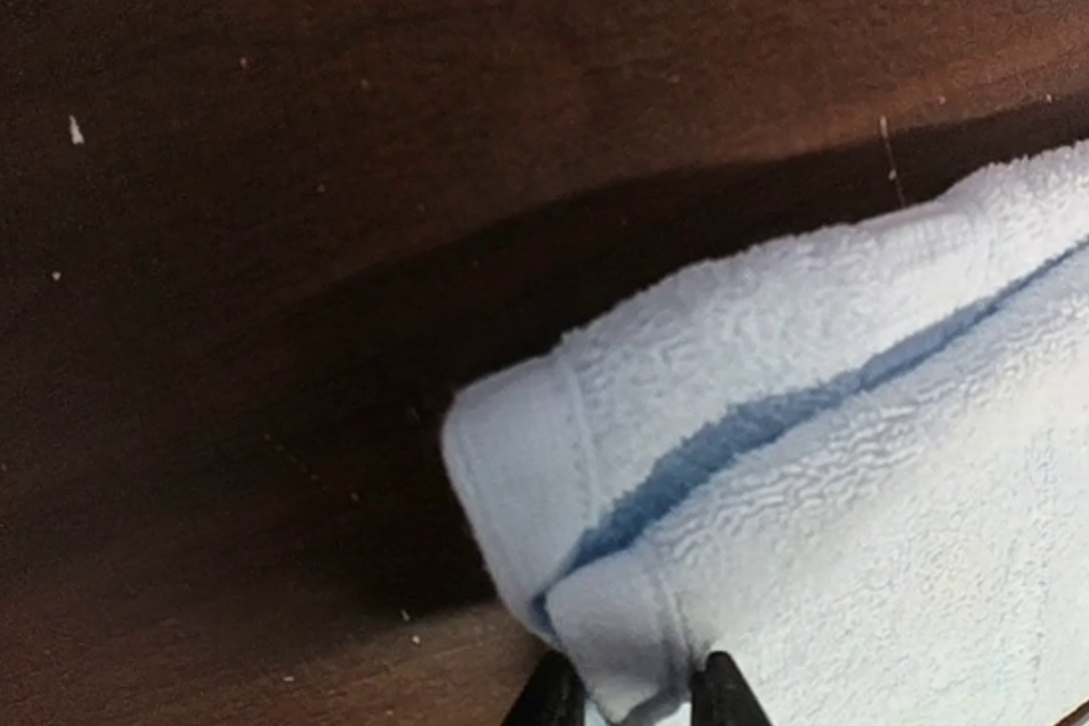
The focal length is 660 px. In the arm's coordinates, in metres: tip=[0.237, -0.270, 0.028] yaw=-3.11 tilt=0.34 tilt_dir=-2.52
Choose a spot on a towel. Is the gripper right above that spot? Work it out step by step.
Towel: pixel (930, 436)
Spot straight below the gripper: (637, 681)
Error right in the image ≈ 0.045 m
Error up in the image ≈ 0.037 m
Image right, in the arm's axes = (cos(yaw), sin(yaw)) = (cos(-3.11), sin(-3.11)) = (-1.000, -0.032)
Image up, in the arm's axes = (-sin(yaw), cos(yaw)) = (0.032, -1.000)
Move = error right × image right + error up × image up = 0.045 × (-1.000, -0.032) + 0.037 × (0.032, -1.000) = (-0.044, -0.038) m
Target = tip + move = (0.237, -0.270) + (-0.044, -0.038) = (0.193, -0.308) m
Length of the move = √((-0.044)² + (-0.038)²) = 0.058 m
Lined up (within 0.02 m)? 0.058 ≥ 0.02, so no
